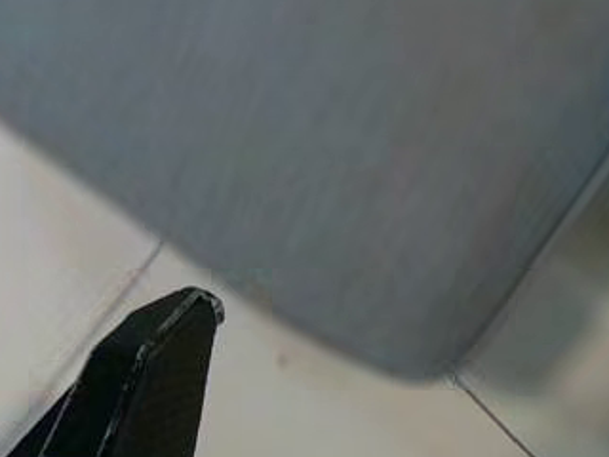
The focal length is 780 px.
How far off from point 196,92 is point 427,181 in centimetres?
11.0

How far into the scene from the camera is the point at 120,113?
36.8 centimetres

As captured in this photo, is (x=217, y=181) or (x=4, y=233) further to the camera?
(x=4, y=233)

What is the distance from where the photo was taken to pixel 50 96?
1.266 ft

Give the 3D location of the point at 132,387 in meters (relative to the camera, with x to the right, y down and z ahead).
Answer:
(-0.018, 0.017, 0.084)

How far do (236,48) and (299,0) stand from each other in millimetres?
35

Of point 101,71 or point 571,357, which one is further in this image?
point 571,357

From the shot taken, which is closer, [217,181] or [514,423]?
[217,181]

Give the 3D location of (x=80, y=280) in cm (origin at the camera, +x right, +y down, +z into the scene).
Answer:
(-23.6, 5.7, 86.5)

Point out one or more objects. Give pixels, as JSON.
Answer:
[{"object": "grey cushion", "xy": [263, 29]}]

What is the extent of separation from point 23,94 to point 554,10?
254mm

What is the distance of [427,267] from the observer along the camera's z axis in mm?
318

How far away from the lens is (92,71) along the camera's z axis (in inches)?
14.68

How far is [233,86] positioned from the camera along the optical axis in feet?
1.113

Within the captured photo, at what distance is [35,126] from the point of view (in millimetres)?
394

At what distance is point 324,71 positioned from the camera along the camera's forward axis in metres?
0.320

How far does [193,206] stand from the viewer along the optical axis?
13.95 inches
